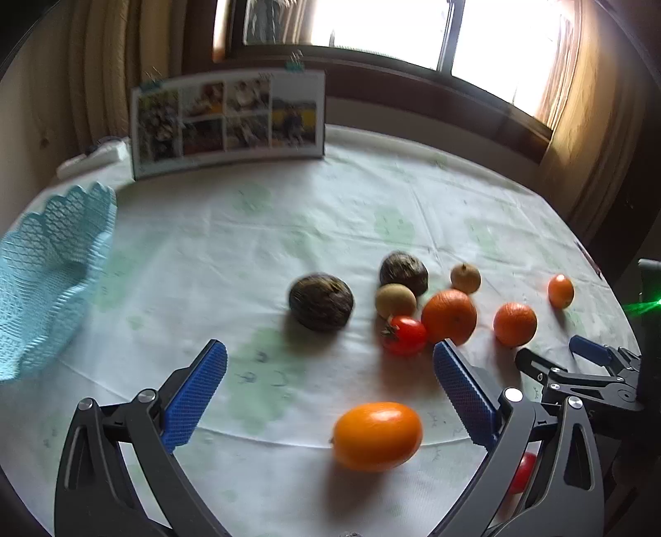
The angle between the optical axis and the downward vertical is 45°.
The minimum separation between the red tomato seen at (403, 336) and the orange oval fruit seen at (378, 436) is 41 mm.
